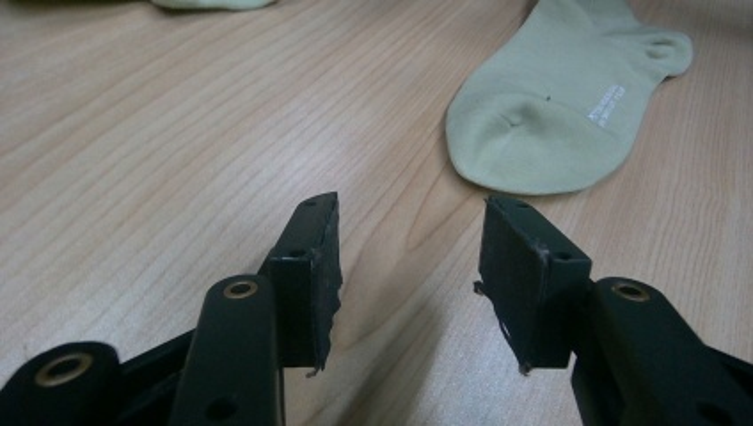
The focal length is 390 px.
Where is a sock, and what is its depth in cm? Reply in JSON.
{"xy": [547, 107], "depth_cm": 15.7}
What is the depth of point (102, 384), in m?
0.051
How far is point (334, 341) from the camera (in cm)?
10.8
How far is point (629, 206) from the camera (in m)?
0.156
